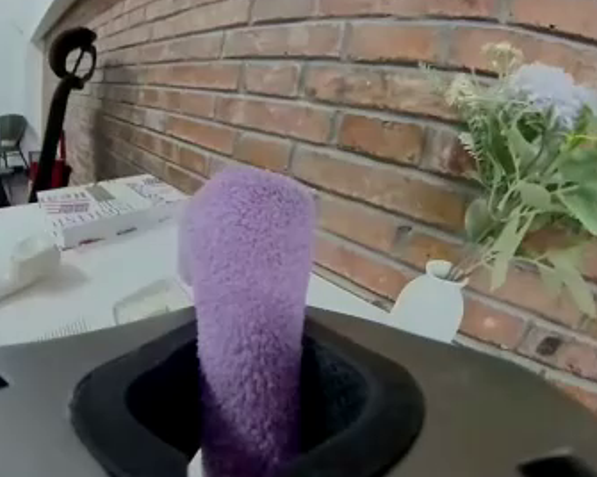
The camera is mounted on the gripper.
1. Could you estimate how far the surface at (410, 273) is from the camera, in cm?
Maybe 34.7 cm.
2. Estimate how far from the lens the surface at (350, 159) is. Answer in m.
It's about 0.343 m away.
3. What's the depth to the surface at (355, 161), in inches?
13.4 in.
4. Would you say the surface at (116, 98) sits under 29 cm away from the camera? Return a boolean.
False
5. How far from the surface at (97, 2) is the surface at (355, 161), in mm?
They're about 1255 mm apart.
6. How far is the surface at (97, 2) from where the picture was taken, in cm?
Its depth is about 62.9 cm.
